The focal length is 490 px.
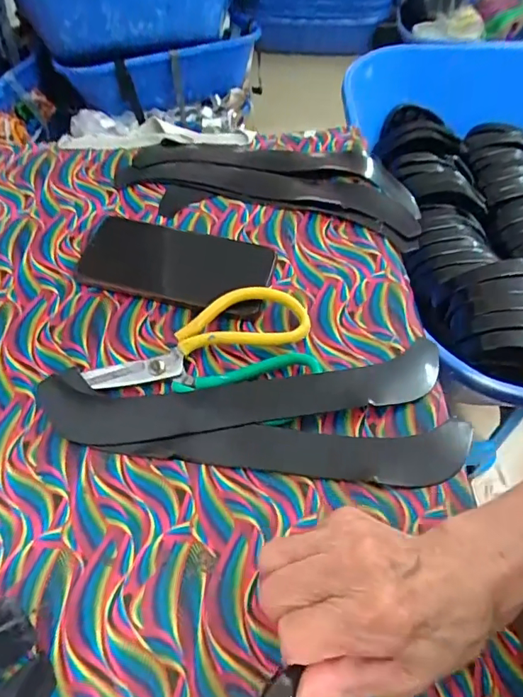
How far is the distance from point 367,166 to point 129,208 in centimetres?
24.4

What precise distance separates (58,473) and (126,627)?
4.27 inches

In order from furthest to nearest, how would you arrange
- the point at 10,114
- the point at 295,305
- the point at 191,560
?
the point at 10,114 → the point at 295,305 → the point at 191,560

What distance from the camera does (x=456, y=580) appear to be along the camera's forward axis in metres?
0.232

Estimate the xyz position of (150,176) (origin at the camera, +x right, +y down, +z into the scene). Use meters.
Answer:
(-0.114, -0.177, 0.498)

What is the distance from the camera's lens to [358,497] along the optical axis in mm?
320

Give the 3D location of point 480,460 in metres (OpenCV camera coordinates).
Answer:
(0.436, 0.222, 0.965)

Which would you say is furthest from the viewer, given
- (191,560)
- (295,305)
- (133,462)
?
(295,305)

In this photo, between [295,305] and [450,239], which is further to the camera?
[450,239]

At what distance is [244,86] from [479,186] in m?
1.275

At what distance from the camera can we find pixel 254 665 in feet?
0.880

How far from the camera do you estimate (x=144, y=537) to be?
0.308 m

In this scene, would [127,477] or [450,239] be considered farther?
[450,239]

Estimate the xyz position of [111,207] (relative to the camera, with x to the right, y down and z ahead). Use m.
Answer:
(-0.147, -0.138, 0.476)

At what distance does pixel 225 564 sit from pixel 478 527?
150mm

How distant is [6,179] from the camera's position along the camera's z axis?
0.505 m

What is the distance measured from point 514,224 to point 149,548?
0.629 meters

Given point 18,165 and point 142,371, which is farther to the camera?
point 18,165

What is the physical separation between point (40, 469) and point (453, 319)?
0.383m

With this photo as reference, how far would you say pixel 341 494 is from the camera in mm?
321

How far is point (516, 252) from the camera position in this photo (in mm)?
647

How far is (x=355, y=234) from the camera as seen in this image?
454 millimetres

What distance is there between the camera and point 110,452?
0.337 metres
